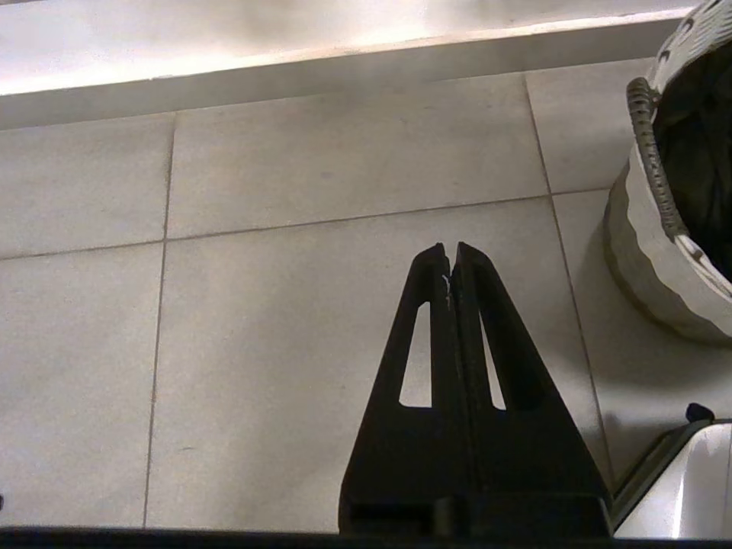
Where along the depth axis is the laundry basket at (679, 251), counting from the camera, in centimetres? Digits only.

37.4

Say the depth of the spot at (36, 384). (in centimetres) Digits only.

72.8

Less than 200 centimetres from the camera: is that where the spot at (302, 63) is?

yes

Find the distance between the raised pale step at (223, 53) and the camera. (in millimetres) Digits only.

768

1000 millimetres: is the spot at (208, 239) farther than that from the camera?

no

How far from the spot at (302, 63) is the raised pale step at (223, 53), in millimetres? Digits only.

117

